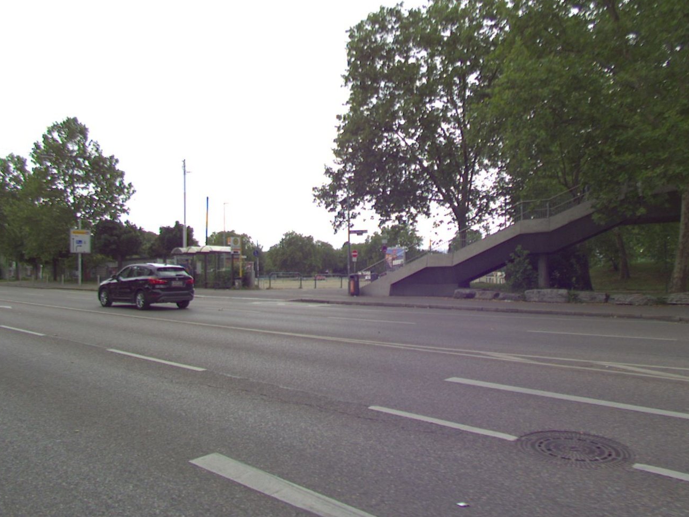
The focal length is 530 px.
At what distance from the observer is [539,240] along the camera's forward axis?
23767 mm

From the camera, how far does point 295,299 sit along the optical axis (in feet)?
82.7

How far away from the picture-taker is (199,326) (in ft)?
41.4

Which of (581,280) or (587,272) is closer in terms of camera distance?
(581,280)

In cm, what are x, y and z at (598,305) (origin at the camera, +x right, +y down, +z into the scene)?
(911, 164, 1897)

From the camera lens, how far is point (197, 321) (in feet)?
46.5

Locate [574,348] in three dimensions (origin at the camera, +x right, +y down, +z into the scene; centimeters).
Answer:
(395, 150, 910)

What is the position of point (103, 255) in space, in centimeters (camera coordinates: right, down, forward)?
(-2192, -26, 4881)

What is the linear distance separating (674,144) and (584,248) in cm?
1836

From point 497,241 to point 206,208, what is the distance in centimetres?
2352

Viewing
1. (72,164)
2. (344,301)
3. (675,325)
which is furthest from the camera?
(72,164)

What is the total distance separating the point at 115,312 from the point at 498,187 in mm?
24427

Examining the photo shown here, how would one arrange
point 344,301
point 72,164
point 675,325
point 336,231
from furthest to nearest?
point 72,164
point 336,231
point 344,301
point 675,325

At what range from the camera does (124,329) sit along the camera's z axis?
12067 millimetres

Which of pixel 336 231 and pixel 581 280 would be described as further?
pixel 336 231

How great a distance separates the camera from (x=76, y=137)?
47.1m

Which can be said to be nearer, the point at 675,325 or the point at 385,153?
the point at 675,325

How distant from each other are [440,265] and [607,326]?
1191 centimetres

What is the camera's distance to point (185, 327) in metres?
12.5

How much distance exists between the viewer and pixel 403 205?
37115mm

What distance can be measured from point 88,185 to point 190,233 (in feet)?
45.1

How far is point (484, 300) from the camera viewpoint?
2243cm

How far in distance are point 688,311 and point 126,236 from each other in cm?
3998
